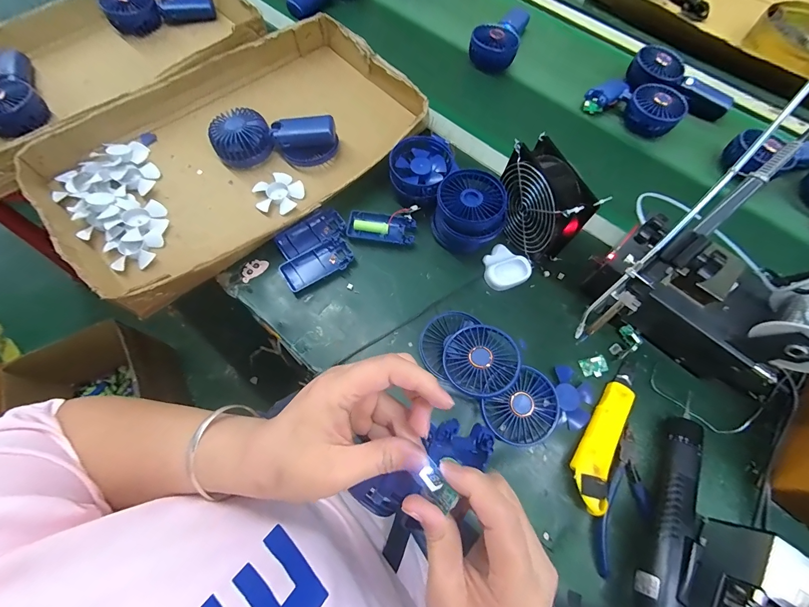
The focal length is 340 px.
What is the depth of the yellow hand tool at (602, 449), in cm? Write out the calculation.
Edge pixels: (624, 361), (587, 511)
Actual span across the view ≈ 17.4 cm
Span in pixels = sqrt((624 - 587)^2 + (511 - 361)^2) = 154 px
Depth = focal length * actual span / span in pixels = 340 * 17.4 / 154 = 38.4 cm
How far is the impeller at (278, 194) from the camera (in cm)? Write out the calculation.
Edge pixels: (252, 191), (305, 191)
Actual span across the view ≈ 7.8 cm
Span in pixels = 305 - 252 = 53 px
Depth = focal length * actual span / span in pixels = 340 * 7.8 / 53 = 50.0 cm
